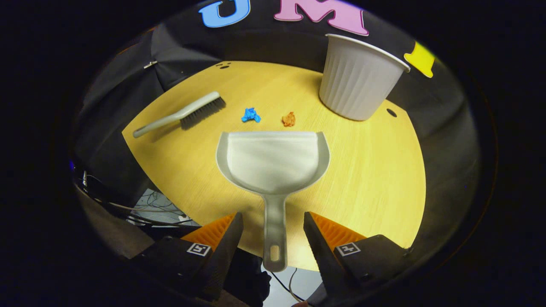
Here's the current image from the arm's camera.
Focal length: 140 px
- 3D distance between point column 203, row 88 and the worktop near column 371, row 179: 633 millimeters
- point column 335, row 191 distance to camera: 221 millimeters
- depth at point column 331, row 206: 207 millimeters
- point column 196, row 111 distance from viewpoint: 283 millimeters
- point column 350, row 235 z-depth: 84 millimeters
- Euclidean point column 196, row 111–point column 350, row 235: 382 millimeters
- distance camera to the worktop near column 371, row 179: 230 millimeters
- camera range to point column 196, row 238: 80 millimeters
